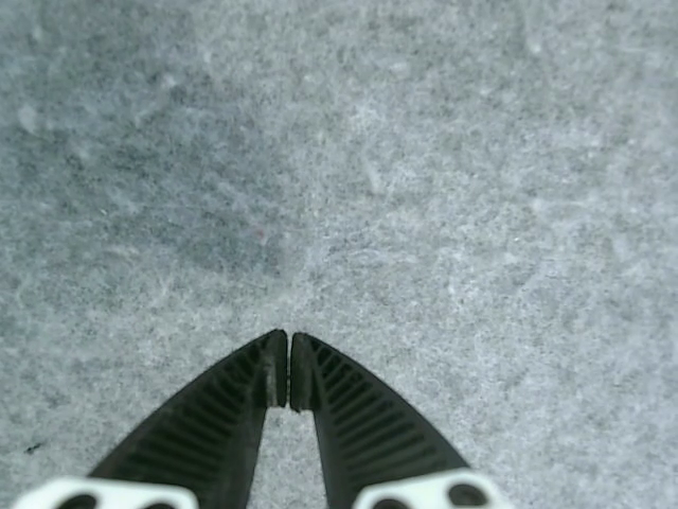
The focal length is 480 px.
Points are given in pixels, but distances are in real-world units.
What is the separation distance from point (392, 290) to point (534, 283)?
4.5 cm

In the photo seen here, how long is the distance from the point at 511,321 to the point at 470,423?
37mm

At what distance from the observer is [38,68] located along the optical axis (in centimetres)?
14.2

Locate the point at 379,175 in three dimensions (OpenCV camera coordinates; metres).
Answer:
(0.015, -0.022, 0.147)

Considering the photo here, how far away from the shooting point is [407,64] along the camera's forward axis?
0.142 metres

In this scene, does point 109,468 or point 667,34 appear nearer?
point 109,468

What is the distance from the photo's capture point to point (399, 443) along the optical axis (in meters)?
0.087

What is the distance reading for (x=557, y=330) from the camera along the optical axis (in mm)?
156

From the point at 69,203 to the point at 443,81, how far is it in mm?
118

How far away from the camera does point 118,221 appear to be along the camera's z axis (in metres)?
0.148

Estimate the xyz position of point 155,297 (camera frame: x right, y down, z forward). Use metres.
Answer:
(-0.055, 0.015, 0.152)

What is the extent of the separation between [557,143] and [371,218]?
60 millimetres

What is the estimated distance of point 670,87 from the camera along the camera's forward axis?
144 millimetres

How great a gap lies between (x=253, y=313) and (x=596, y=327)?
110 millimetres

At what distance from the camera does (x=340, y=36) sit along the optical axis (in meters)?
0.141

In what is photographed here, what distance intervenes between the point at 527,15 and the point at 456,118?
3.5 centimetres

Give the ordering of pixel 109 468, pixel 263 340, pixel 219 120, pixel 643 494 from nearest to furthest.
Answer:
pixel 109 468 → pixel 263 340 → pixel 219 120 → pixel 643 494

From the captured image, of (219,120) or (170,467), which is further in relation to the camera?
(219,120)

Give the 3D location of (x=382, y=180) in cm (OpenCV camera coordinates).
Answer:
(1.6, -2.1, 14.7)

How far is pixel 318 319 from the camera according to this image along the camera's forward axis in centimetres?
15.4

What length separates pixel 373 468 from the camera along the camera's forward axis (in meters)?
0.082

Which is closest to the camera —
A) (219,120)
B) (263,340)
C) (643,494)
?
(263,340)

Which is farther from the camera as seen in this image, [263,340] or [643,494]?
[643,494]
